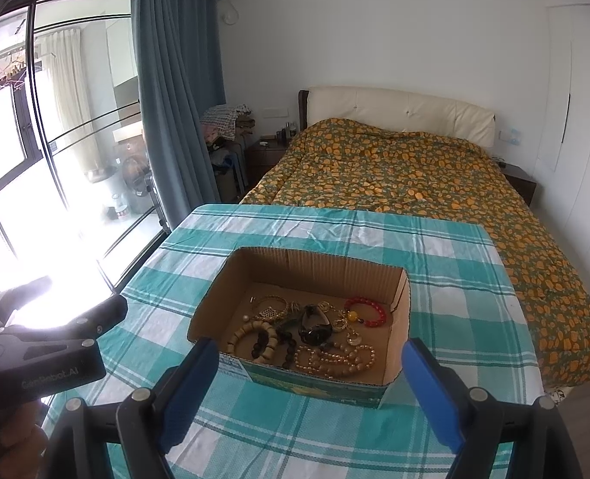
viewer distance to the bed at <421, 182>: 1491 millimetres
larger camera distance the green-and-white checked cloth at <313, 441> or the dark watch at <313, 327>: the dark watch
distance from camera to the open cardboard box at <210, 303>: 399 millimetres
